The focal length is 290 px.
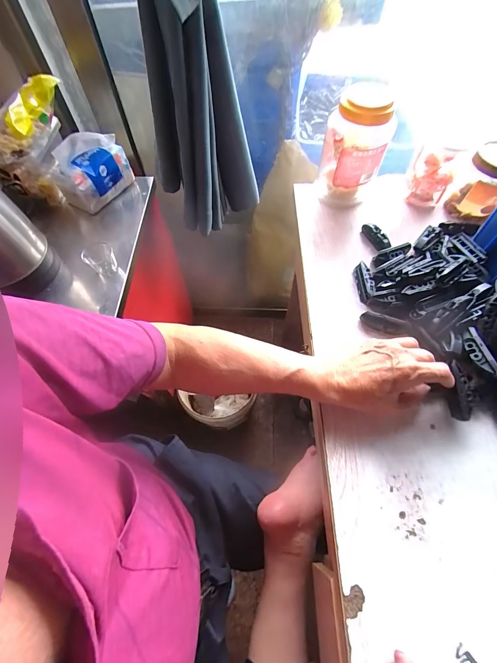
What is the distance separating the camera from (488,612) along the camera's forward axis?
11.05 inches

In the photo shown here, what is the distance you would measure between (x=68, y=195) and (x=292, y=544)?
0.833 metres

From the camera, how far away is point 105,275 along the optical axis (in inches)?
22.70

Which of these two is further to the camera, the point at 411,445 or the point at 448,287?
the point at 448,287

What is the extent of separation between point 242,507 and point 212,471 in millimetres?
75

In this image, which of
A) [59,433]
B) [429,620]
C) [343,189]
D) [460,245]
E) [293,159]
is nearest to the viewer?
[59,433]

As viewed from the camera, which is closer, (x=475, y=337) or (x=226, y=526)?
(x=475, y=337)

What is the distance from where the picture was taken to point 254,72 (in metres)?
0.623

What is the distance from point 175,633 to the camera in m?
0.278

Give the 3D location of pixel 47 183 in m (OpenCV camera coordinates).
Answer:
(-0.449, -0.331, 0.657)

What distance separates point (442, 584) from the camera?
11.52 inches

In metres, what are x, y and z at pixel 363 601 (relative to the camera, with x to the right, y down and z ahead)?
(0.112, 0.263, 0.286)

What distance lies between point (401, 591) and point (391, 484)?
9.4cm

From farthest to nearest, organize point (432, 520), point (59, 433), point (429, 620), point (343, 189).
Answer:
point (343, 189), point (432, 520), point (429, 620), point (59, 433)

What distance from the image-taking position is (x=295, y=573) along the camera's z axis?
439 mm

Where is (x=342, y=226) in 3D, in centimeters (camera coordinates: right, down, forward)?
(17.5, -19.6, 54.9)

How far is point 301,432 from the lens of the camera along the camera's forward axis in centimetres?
106.3

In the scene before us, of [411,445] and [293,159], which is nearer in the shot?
[411,445]

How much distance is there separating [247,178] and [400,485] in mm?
673

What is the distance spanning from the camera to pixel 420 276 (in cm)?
43.1

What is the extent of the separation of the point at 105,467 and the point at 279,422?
925mm

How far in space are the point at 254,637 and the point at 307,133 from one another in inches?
53.30

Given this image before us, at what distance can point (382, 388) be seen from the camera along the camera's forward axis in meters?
0.333
